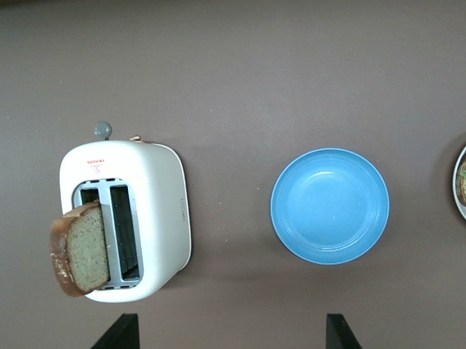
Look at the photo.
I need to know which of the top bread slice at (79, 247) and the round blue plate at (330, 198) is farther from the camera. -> the round blue plate
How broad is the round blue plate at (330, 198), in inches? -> It's about 8 in across.
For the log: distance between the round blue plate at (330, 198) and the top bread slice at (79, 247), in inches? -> Close to 15 in.
